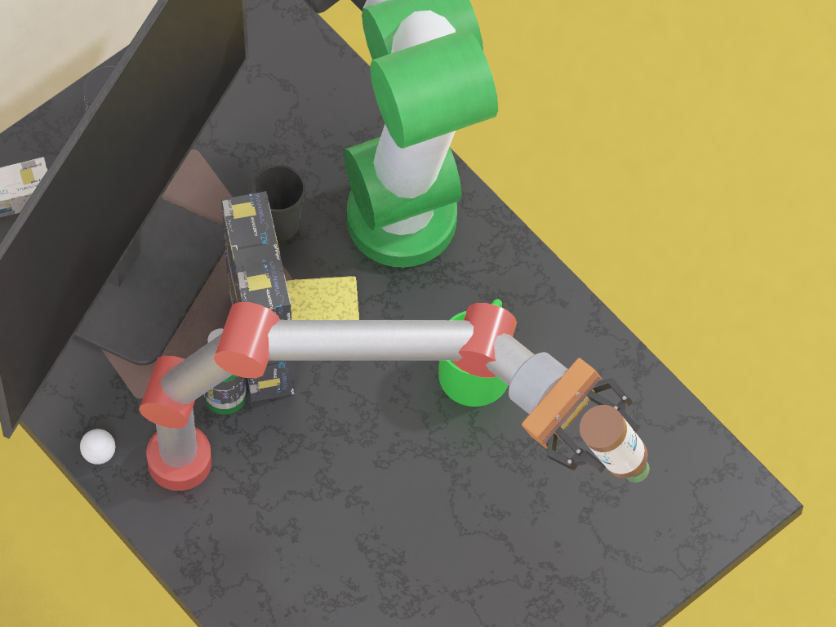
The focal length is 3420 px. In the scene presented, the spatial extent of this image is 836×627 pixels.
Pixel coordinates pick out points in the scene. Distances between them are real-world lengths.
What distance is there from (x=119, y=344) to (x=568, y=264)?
4.175ft

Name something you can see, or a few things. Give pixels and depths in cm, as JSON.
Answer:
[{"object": "ball", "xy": [97, 446], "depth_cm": 412.2}, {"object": "monitor", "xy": [113, 211], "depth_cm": 407.5}]

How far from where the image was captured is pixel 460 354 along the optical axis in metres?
3.864

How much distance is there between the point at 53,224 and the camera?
388.8 centimetres

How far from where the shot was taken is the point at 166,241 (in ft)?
14.075

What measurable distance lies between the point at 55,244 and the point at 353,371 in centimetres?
47.4

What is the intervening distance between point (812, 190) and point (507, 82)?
0.519m

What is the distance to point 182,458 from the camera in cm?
409.6

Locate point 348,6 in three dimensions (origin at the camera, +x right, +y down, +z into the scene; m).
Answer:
(-0.114, -0.500, 5.555)

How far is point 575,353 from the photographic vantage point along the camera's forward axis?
4.235 m

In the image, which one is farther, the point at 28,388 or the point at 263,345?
the point at 28,388

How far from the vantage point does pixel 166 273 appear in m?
4.269

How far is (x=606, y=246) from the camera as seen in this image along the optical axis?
535.1 cm

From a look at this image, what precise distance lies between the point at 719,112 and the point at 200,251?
142.6cm

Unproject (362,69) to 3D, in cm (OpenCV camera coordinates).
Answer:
(-7.1, -31.6, 442.5)

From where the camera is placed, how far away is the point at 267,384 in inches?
163.97

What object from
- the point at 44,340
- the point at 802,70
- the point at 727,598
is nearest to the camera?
the point at 44,340

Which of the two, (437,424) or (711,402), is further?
(711,402)
